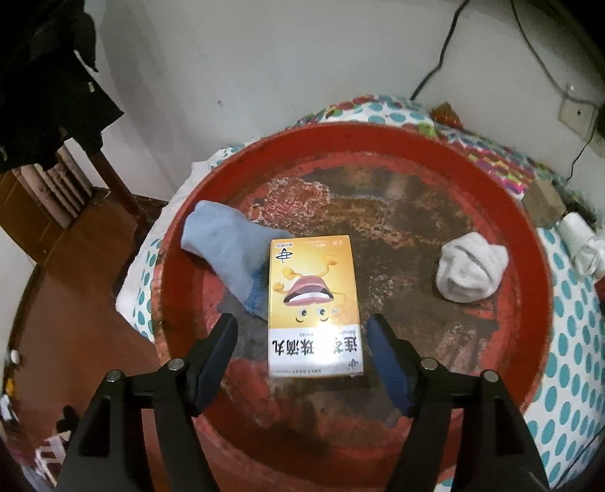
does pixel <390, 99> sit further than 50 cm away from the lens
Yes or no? no
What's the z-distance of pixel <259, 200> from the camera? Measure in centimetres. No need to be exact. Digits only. 23
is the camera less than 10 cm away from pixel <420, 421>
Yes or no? yes
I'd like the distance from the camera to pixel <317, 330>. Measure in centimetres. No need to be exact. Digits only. 12
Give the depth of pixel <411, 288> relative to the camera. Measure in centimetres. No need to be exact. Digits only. 16
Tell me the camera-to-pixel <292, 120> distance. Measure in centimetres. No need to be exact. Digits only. 46
